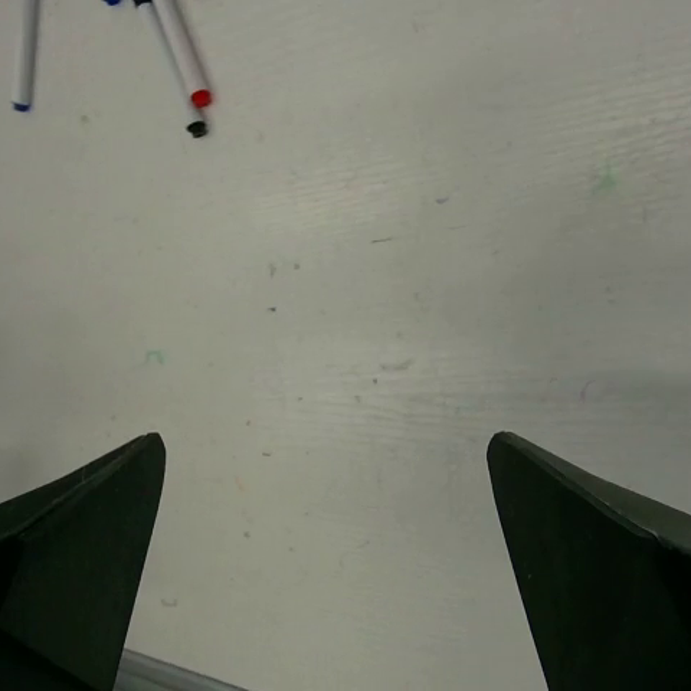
(1) Should the jaws be shifted right to match up with the thin white pen barrel at (23, 87)?
Solution: No.
(2) After going 10 cm forward, am I still short of the thin white pen barrel at (23, 87)?
Solution: Yes.
